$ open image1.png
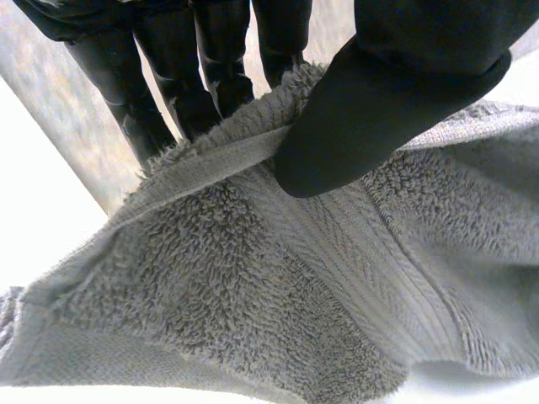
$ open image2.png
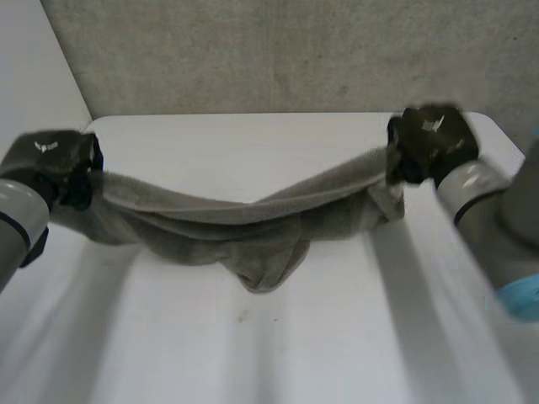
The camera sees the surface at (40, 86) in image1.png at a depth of 61.1 centimeters.
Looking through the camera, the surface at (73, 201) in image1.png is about 64.6 centimeters away.
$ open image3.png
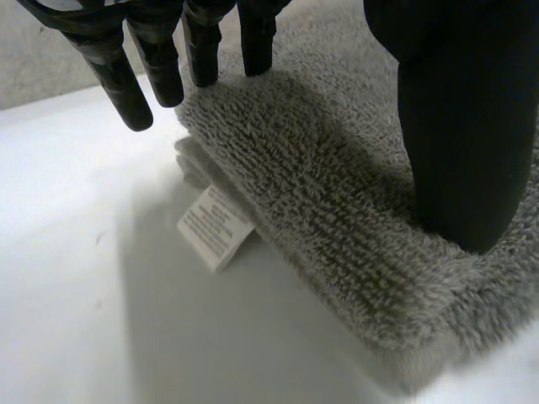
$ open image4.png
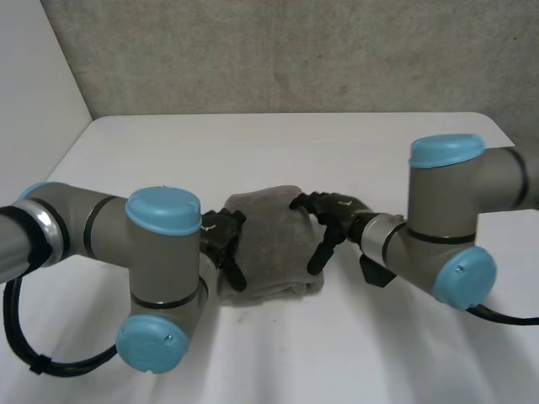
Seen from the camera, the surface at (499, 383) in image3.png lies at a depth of 25.2 centimeters.
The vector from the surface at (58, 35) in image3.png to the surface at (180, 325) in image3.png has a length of 52.2 centimeters.
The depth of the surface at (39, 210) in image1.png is 61.5 centimeters.
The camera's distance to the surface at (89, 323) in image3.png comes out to 31.2 centimeters.
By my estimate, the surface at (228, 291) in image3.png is 32.8 centimeters from the camera.
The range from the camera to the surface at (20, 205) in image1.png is 60.2 centimeters.
